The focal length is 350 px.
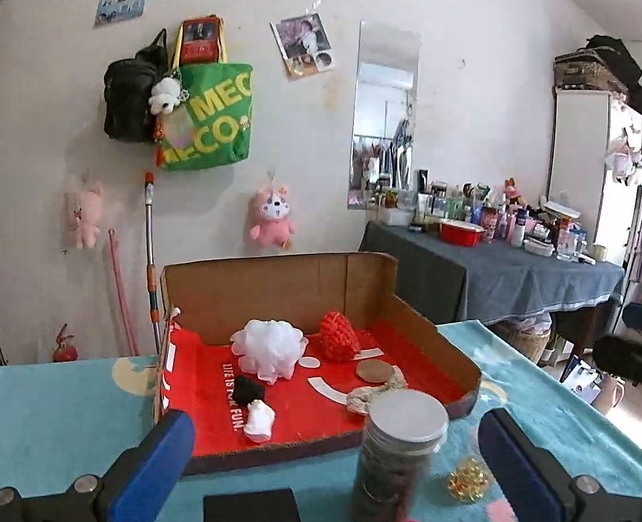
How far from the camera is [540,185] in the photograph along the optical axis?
179.0 centimetres

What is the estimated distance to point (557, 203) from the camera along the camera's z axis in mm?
1721

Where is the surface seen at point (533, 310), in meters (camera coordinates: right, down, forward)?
(0.752, 0.151, 1.044)

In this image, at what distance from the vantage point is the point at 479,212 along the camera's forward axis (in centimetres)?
137.2

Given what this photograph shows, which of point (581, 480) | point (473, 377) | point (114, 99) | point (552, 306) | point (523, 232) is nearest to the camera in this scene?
point (581, 480)

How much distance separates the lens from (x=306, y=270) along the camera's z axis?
53.5 centimetres

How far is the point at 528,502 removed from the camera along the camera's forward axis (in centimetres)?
6.0

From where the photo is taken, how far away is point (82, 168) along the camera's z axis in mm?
1098

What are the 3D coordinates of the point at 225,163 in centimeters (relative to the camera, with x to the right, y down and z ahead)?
(-33.6, -35.1, 115.8)

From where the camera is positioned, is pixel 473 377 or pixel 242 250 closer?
pixel 473 377

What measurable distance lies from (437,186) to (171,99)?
3.371ft

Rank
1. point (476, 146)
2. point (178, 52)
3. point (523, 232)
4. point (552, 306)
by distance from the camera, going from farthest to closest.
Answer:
point (476, 146), point (523, 232), point (552, 306), point (178, 52)

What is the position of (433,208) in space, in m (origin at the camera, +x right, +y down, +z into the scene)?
(0.460, -0.225, 1.366)

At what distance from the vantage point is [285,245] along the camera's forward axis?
1.37m

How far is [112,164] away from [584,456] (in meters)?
1.56

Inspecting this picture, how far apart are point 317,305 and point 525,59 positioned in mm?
2006

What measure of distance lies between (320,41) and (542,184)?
1.53 meters

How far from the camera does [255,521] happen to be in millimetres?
179

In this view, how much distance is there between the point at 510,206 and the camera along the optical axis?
1.56 metres

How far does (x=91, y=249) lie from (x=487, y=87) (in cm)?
202.3

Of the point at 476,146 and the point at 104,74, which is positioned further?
the point at 476,146

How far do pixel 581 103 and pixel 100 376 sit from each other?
239.3 centimetres

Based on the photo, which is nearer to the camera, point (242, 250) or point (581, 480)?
point (581, 480)
